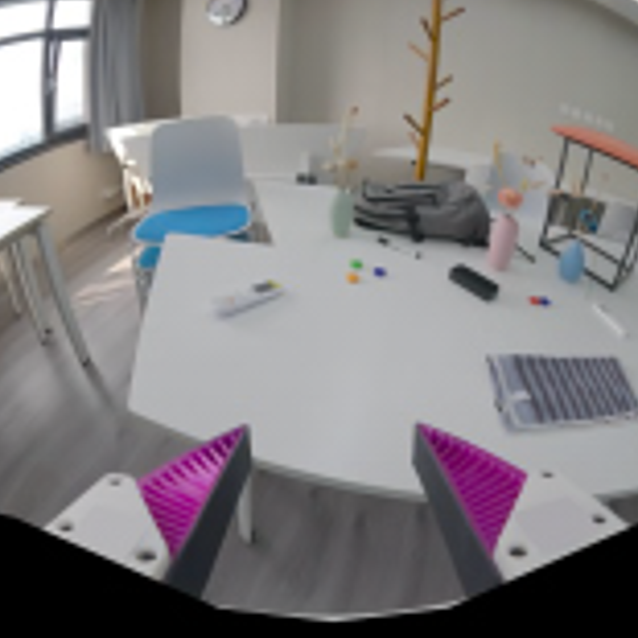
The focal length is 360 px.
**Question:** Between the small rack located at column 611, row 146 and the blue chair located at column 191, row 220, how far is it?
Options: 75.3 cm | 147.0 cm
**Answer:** 147.0 cm

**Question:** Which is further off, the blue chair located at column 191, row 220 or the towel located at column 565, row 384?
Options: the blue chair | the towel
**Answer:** the blue chair

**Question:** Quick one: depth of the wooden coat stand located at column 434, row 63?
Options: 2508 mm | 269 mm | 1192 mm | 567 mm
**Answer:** 1192 mm

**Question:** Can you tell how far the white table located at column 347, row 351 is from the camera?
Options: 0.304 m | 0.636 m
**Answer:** 0.636 m

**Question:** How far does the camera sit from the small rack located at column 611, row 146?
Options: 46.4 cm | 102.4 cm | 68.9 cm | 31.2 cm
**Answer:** 68.9 cm

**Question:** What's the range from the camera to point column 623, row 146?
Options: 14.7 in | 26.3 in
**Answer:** 26.3 in

